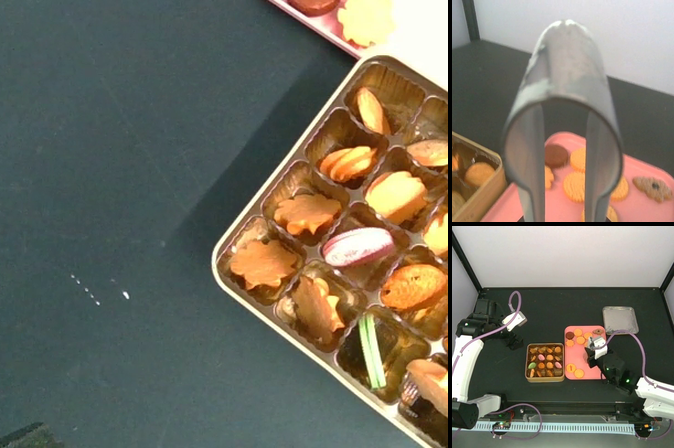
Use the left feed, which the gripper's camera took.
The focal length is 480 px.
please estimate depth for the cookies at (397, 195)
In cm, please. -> 30.0 cm
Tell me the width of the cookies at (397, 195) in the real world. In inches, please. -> 1.4 in
